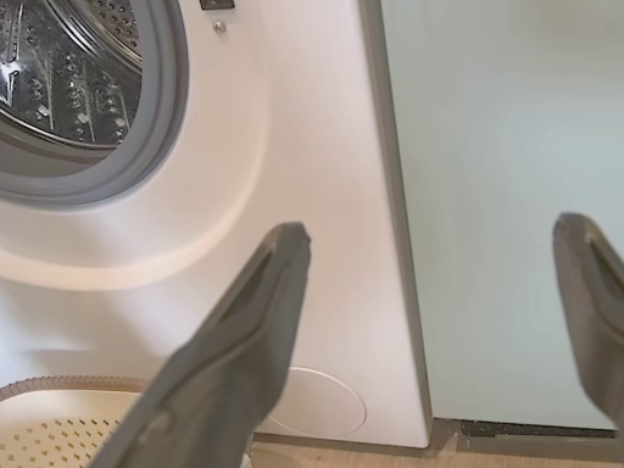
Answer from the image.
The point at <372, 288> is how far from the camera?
The depth is 483 millimetres.
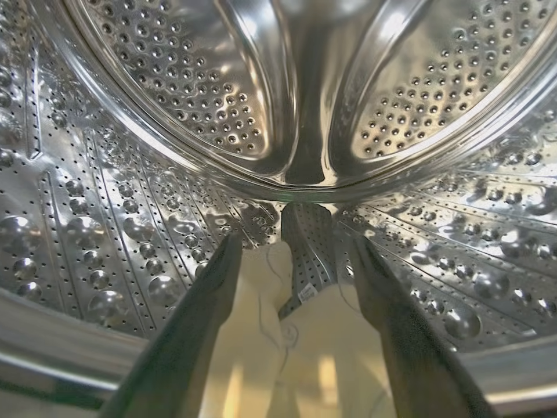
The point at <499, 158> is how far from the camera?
The depth is 222 millimetres.
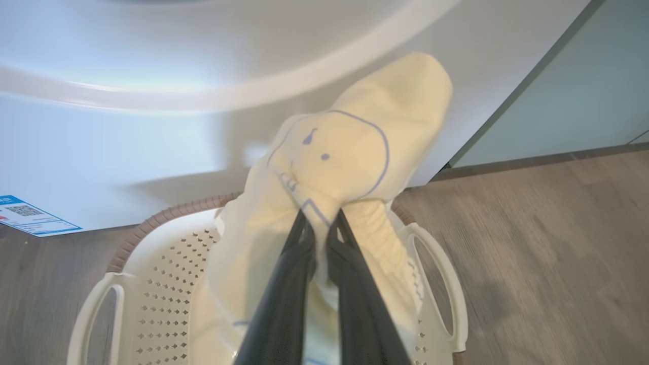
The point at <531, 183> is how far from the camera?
The depth is 488 millimetres.
